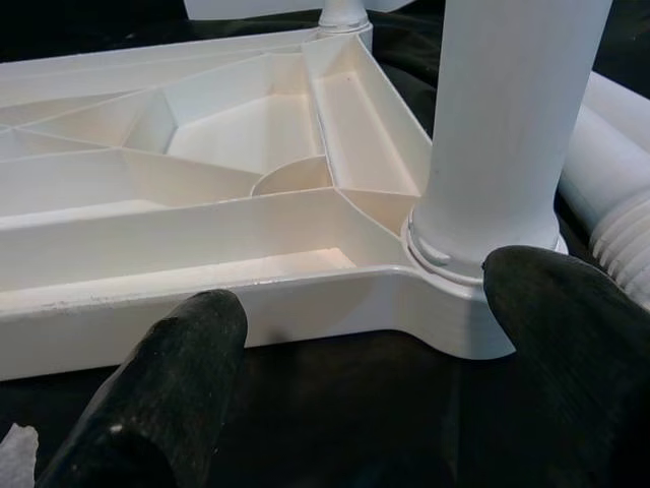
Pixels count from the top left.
camera proximity the spot at pixel column 198, row 140 vs the standing leg at column 508, row 122: The standing leg at column 508, row 122
the spot at pixel column 580, row 290 distance from lens: 7.2 centimetres
nearer the camera, the spot at pixel column 433, row 353 or the spot at pixel column 427, row 438: The spot at pixel column 427, row 438
the spot at pixel column 493, row 24 compared to the spot at pixel column 373, row 410, nearer: The spot at pixel column 493, row 24
line length the standing leg at column 508, row 122 to the spot at pixel column 373, row 410: 10.0 centimetres
the spot at pixel column 484, row 270 camera depth: 10.6 centimetres
